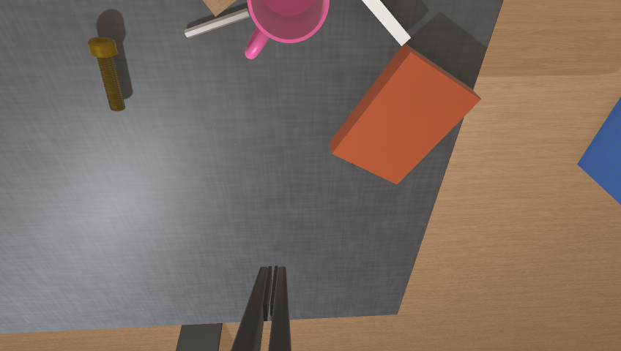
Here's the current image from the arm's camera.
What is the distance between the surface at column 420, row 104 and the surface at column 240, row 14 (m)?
~0.22 m

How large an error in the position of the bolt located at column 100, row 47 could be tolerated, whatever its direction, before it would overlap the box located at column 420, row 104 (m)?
~0.25 m

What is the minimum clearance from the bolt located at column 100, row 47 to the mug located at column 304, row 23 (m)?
~0.14 m

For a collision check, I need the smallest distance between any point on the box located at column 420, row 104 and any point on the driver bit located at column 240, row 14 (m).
~0.16 m

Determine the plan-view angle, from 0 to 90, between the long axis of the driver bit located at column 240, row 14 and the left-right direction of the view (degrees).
~17°

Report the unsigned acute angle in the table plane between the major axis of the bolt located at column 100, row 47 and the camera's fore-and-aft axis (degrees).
~11°

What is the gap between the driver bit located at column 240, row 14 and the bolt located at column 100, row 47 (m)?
~0.07 m

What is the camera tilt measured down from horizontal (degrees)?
~50°

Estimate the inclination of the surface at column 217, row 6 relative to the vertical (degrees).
~90°

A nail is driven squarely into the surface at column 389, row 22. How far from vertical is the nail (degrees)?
~0°

